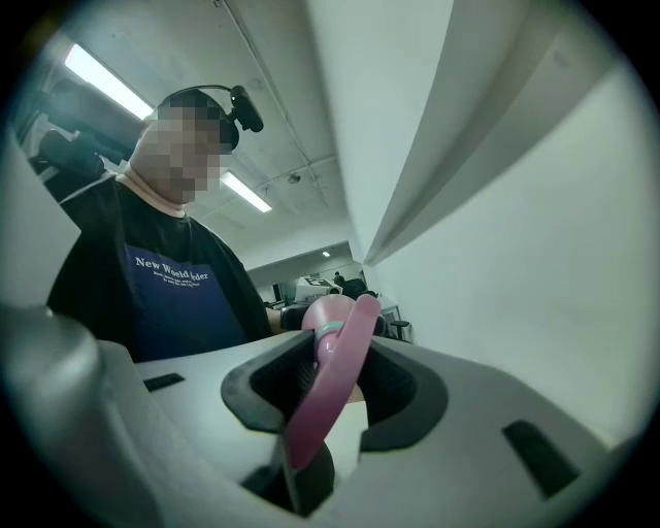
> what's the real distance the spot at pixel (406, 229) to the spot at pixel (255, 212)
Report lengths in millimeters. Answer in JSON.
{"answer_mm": 3804}
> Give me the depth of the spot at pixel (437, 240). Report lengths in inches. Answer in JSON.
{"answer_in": 25.2}
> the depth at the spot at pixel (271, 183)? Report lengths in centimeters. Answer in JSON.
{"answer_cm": 255.4}
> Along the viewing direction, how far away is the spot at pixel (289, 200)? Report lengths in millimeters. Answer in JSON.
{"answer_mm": 3246}
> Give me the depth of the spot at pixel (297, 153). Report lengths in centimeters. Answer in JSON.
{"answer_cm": 220.7}
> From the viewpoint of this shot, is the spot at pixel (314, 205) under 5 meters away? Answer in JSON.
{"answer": true}
